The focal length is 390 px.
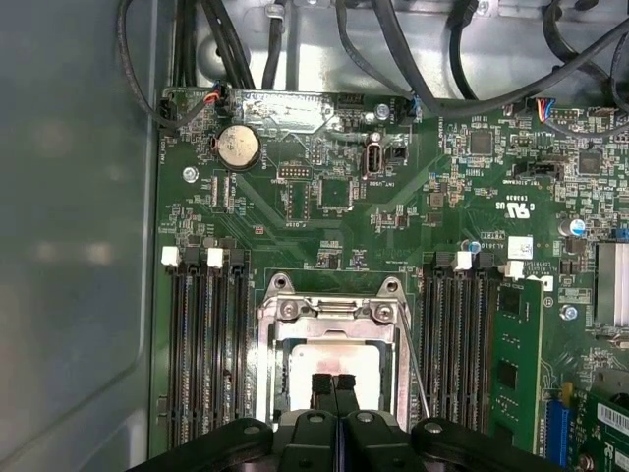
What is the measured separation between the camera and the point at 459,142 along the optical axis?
0.651ft

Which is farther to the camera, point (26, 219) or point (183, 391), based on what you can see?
point (183, 391)

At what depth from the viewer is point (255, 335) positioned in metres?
0.19

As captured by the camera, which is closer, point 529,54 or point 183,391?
point 183,391

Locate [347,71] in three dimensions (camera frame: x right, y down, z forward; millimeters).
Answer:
(19, -91, 210)

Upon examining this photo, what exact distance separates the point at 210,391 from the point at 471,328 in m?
0.13

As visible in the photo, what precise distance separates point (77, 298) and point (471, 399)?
18.1 centimetres

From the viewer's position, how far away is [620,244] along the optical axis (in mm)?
189

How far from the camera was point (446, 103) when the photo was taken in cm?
19.5

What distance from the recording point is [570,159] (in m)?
0.20

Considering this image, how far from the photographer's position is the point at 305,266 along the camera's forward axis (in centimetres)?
19.5

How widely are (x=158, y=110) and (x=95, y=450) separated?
0.15 m

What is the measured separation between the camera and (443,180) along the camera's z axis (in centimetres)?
19.8

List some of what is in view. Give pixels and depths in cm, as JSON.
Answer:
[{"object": "silvery cpu cover", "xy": [333, 313], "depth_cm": 18.9}]

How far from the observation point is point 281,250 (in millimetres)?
194

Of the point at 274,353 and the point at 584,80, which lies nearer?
the point at 274,353

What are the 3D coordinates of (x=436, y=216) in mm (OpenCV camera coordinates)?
(63, -12, 196)
